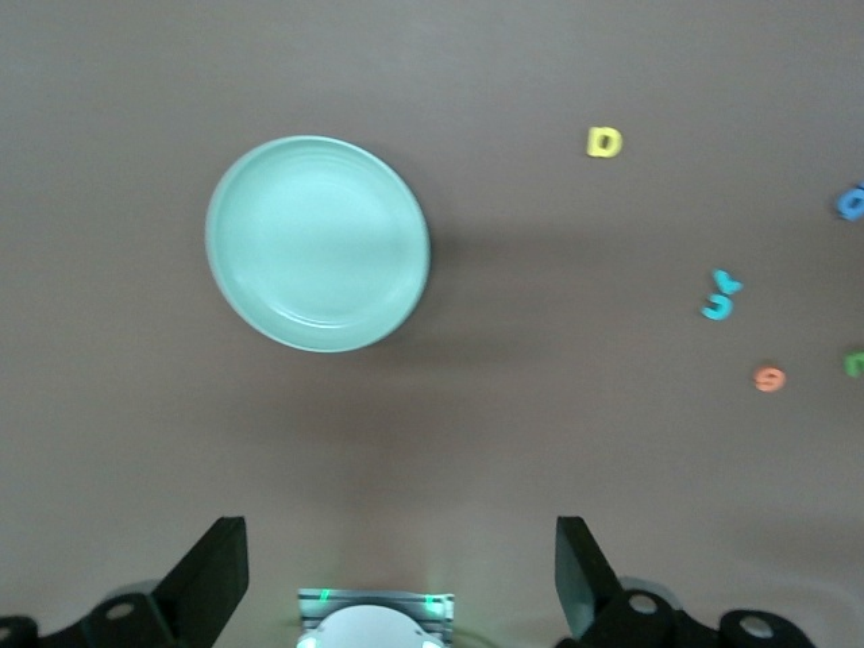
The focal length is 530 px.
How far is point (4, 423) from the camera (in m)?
0.572
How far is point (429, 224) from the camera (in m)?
0.485
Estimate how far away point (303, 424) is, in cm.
56.6
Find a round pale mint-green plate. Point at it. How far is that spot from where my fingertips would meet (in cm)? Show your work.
Where the fingertips would meet: pixel (403, 527), depth: about 16.4 cm
Round pale mint-green plate: pixel (319, 235), depth: about 48.3 cm
Forward = object depth - fingertip depth = 48.3 - 16.4 = 31.9 cm
Right of the fingertips: about -9.8 cm
Down from the fingertips: about -14.9 cm
Distance = sqrt(forward^2 + right^2 + down^2) = sqrt(31.9^2 + (-9.8)^2 + (-14.9)^2) = 36.5 cm
